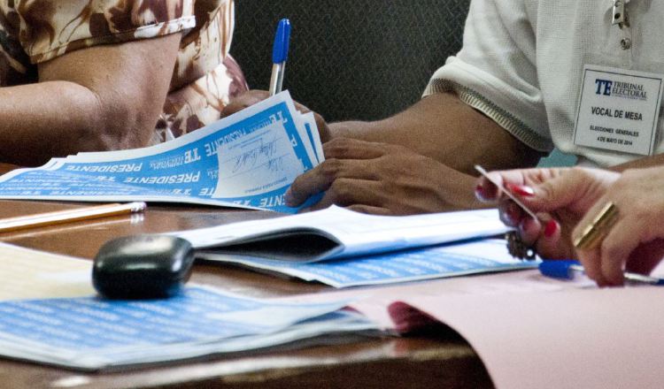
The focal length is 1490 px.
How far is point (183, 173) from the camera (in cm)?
167.3
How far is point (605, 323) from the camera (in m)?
0.92
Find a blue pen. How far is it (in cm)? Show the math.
Location: (280, 56)
Edge pixels: (274, 95), (284, 19)
Size in pixels = √((284 - 274)² + (95 - 19)²) = 77 px
True size ≈ 9.8 cm
Distance from the camera = focal length × true size / size in pixels = 1490 × 9.8 / 77 = 189.6 cm
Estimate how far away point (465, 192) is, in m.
1.65
